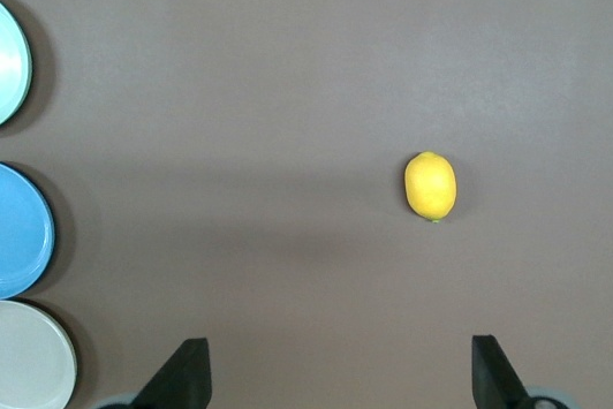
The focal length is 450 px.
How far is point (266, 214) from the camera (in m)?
0.61
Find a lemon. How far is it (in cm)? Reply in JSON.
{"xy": [429, 173], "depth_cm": 54.9}
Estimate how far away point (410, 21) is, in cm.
56.6
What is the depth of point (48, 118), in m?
0.60
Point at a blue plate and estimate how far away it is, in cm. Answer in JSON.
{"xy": [27, 221], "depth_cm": 60.5}
